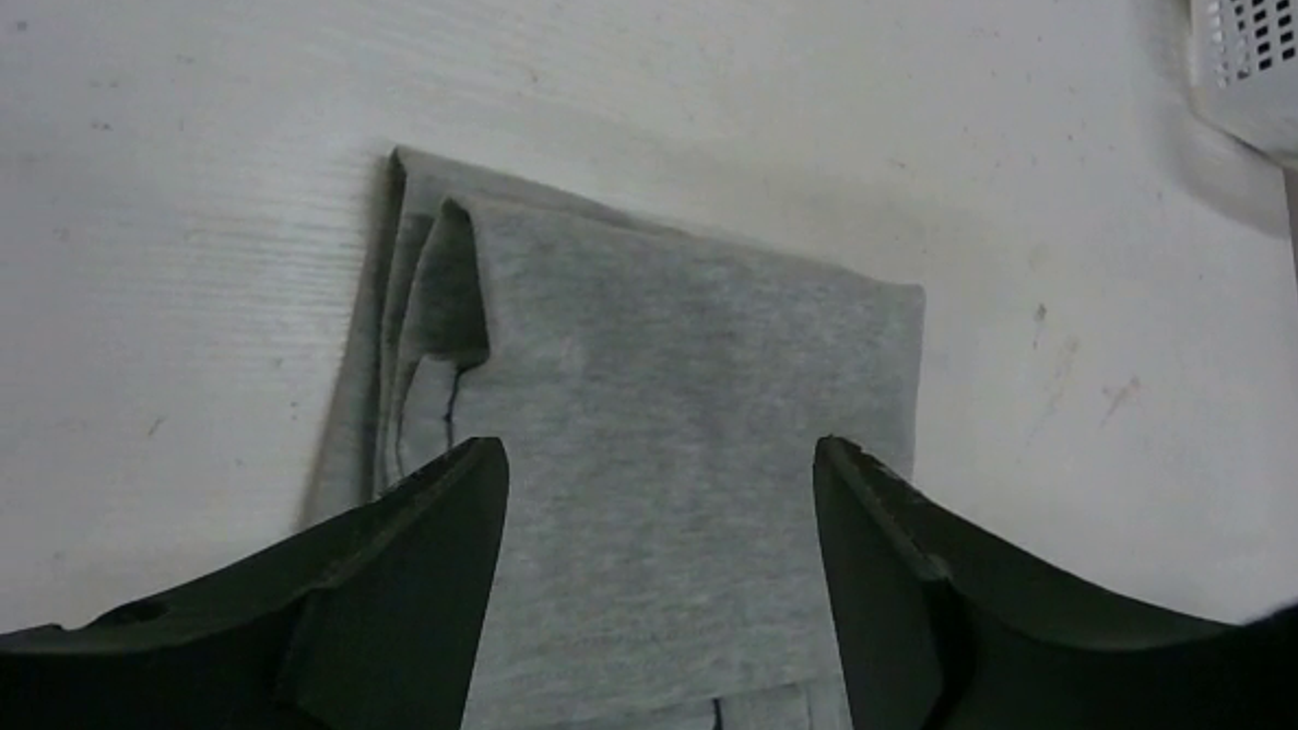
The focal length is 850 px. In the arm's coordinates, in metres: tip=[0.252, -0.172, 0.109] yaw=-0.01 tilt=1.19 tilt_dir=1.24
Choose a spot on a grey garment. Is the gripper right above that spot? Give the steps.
Grey garment: at (658, 372)
Going straight down, the gripper lands at: (435, 481)
Offset right in the image ≈ 0.050 m
Offset up in the image ≈ 0.030 m
Image right, in the arm's axes = (cos(yaw), sin(yaw)) = (cos(-0.01), sin(-0.01)) = (1.000, -0.010)
Image up, in the arm's axes = (-sin(yaw), cos(yaw)) = (0.010, 1.000)
Move = offset right × image right + offset up × image up = 0.050 × (1.000, -0.010) + 0.030 × (0.010, 1.000) = (0.050, 0.029) m
Target = tip + move = (0.252, -0.172) + (0.050, 0.029) = (0.302, -0.143) m
Length of the move = √(0.050² + 0.029²) = 0.058 m
Lined up (within 0.02 m)? 0.058 ≥ 0.02, so no
